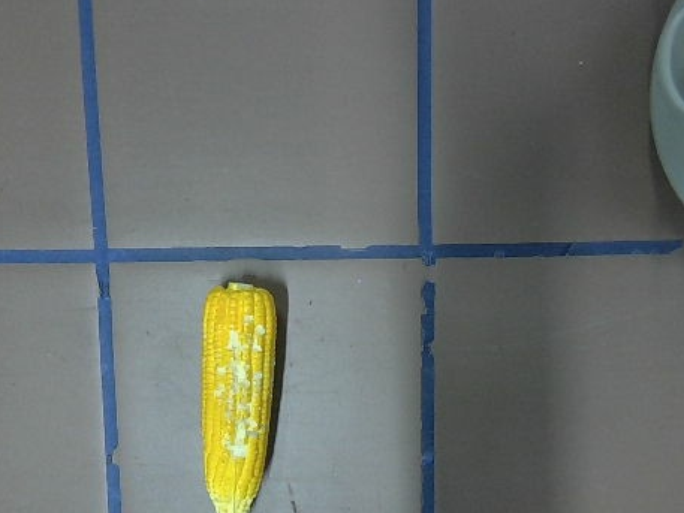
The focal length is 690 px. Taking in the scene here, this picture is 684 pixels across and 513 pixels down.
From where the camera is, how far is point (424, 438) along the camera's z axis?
0.516m

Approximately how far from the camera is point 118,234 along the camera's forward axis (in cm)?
51.6

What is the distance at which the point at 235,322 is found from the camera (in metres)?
0.473

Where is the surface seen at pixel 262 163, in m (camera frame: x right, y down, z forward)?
(-0.057, -0.067, 0.508)

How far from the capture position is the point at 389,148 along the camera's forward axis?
0.503 meters

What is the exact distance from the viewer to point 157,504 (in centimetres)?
52.9

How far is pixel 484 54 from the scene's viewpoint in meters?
0.496

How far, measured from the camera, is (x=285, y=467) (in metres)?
0.523

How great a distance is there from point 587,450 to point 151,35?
44.2 cm

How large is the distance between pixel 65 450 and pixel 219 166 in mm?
249

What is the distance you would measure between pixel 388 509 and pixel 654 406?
0.706ft

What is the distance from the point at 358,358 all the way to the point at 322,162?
0.147 m

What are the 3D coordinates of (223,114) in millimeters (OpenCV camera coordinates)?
(-85, -102, 507)

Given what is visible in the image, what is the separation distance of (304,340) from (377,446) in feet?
0.323

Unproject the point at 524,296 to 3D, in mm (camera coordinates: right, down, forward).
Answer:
(135, 30, 506)

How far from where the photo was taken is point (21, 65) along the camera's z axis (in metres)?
0.510

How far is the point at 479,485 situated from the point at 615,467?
104mm

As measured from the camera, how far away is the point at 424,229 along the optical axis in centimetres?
50.6
